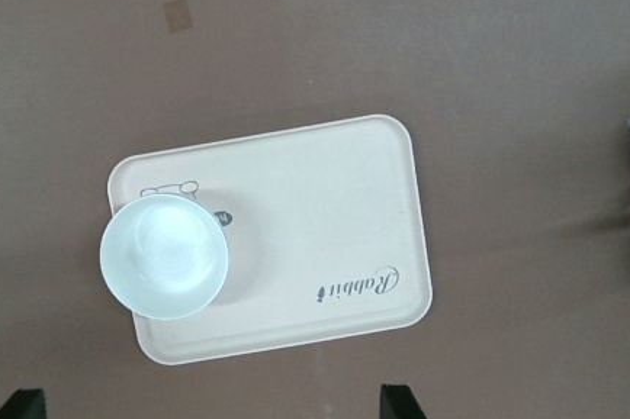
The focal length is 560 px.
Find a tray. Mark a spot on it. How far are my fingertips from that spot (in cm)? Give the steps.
Where the fingertips would meet: at (216, 397), depth ≈ 16.4 cm
Tray: at (315, 206), depth ≈ 57.0 cm
Ahead = object depth - fingertip depth = 57.0 - 16.4 = 40.6 cm
Right of the fingertips ≈ 7.5 cm
Down from the fingertips ≈ -4.0 cm
Straight-line distance = √(ahead² + right² + down²) = √(40.6² + 7.5² + (-4.0)²) = 41.5 cm
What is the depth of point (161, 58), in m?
0.56
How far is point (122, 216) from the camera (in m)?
0.53
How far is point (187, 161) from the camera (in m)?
0.57
